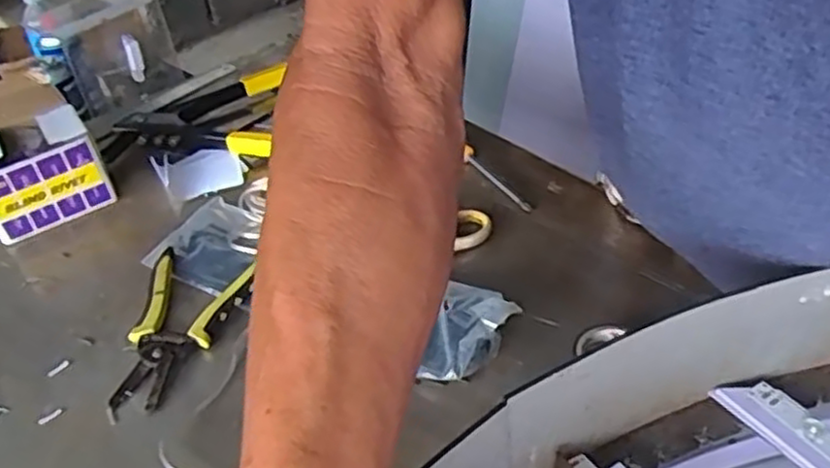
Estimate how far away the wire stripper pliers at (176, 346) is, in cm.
59.2
